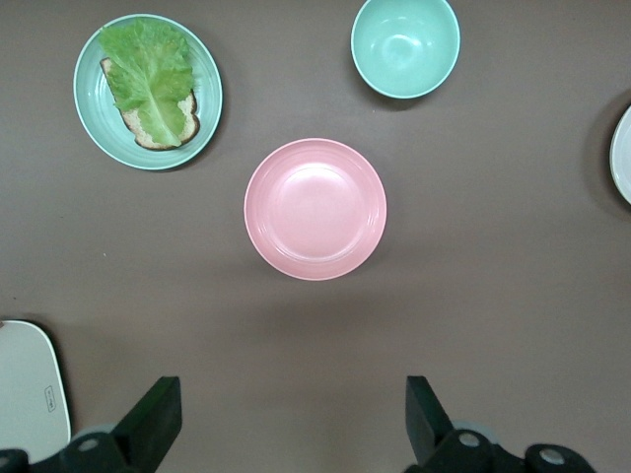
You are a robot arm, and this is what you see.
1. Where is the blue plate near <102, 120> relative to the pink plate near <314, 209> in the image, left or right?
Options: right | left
left
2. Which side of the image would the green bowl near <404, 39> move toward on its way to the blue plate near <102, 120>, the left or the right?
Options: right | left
left
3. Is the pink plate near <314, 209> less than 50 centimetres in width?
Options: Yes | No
Yes
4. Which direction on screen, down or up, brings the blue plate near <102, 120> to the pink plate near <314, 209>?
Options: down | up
down
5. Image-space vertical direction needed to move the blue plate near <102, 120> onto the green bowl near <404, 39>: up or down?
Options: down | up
up
